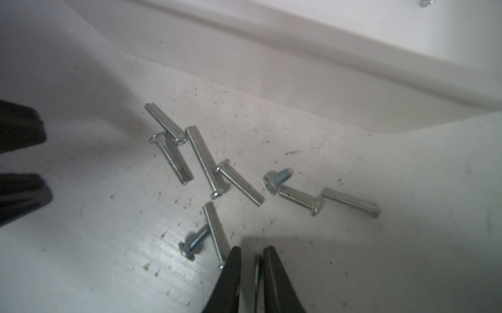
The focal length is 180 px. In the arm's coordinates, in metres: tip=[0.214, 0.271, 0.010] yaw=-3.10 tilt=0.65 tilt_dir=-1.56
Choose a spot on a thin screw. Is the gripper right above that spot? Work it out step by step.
Thin screw: pixel (256, 270)
Where the gripper would land: (251, 252)
Error right in the picture ≈ 0.004 m
Error up in the picture ≈ -0.009 m
Picture right, in the arm's axes = (cos(yaw), sin(yaw)) = (cos(-3.10), sin(-3.10)) = (-0.999, -0.042)
Picture up, in the arm's axes = (-sin(yaw), cos(yaw)) = (0.042, -0.999)
Move = error right × picture right + error up × picture up = 0.004 × (-0.999, -0.042) + (-0.009) × (0.042, -0.999) = (-0.004, 0.009) m
Target = tip + move = (0.214, 0.271) + (-0.004, 0.009) = (0.210, 0.280) m
Length of the move = √((-0.004)² + 0.009²) = 0.010 m
Lined up (within 0.02 m)? 0.010 < 0.02, so yes
